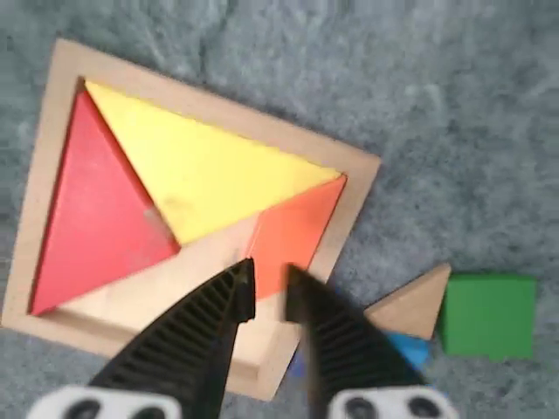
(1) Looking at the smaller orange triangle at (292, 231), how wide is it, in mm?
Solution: About 26 millimeters.
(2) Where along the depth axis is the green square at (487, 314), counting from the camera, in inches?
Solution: About 6.6 inches.
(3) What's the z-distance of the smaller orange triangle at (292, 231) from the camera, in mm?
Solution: About 158 millimeters.
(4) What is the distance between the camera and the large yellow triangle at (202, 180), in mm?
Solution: About 151 millimeters.
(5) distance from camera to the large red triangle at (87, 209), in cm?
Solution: About 15.4 centimeters.
